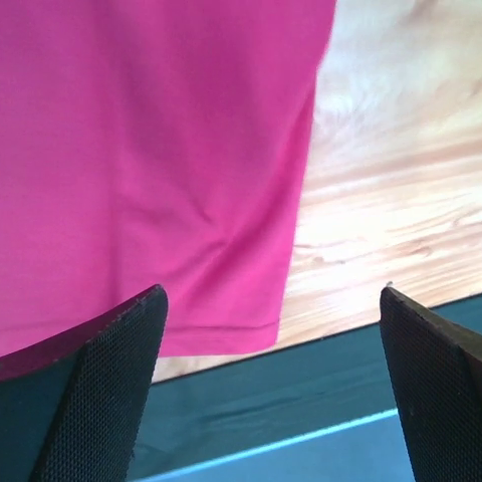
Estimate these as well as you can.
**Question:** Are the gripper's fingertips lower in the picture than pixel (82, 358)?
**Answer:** No.

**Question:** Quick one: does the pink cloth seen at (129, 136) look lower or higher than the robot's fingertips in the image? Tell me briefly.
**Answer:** In the image, the pink cloth seen at (129, 136) appears higher than the robot's fingertips.

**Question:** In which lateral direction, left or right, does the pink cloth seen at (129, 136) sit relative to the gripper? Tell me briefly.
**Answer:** Hmm, left.

